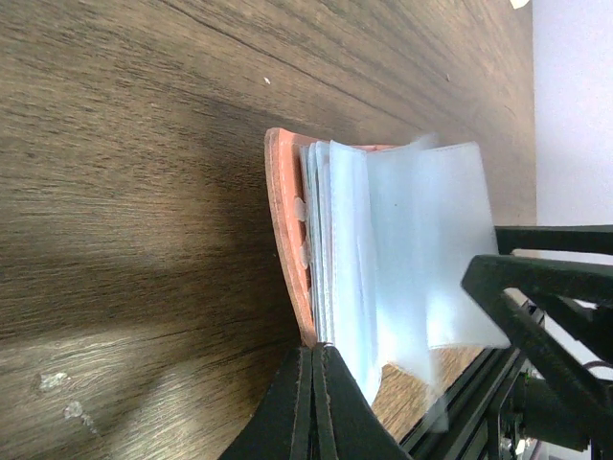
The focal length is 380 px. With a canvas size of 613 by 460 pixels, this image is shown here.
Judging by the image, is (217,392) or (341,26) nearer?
(217,392)

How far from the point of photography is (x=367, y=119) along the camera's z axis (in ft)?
0.587

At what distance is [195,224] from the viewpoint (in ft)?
0.339

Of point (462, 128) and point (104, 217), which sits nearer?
point (104, 217)

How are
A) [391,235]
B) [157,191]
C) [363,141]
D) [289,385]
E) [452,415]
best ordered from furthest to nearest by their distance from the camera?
[452,415] → [363,141] → [391,235] → [157,191] → [289,385]

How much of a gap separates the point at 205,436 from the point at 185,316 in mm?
35

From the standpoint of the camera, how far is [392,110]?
0.201 metres

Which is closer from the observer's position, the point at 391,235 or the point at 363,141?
the point at 391,235

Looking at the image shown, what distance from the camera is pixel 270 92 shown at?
0.127 meters

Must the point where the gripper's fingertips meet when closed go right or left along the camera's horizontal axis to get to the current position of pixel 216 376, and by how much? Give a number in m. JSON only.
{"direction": "left", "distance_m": 0.028}

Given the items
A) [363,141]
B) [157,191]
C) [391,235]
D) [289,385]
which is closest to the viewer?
[289,385]

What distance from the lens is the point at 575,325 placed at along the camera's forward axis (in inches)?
6.81

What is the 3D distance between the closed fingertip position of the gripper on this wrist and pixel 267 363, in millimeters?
34

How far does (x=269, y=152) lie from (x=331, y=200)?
0.022 metres

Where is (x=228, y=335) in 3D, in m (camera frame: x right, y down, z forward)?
(-0.024, 0.031, 0.112)

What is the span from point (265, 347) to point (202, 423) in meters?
0.030

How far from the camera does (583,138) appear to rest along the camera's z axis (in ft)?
2.034

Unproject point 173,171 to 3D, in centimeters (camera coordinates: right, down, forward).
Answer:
(-3.6, -1.6, 9.8)

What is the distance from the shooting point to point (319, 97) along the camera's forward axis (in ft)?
0.490

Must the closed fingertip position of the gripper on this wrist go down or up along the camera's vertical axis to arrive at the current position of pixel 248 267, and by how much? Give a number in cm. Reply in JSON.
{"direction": "up", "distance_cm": 2.4}

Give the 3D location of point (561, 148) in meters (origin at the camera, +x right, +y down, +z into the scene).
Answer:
(0.432, -0.147, 0.638)

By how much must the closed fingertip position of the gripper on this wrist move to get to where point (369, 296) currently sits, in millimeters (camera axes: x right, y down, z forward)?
(19, -14, 28)

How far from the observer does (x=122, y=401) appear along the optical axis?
0.087 m

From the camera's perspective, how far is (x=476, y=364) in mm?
337

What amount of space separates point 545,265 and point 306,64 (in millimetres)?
113

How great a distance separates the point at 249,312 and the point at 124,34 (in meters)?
0.082
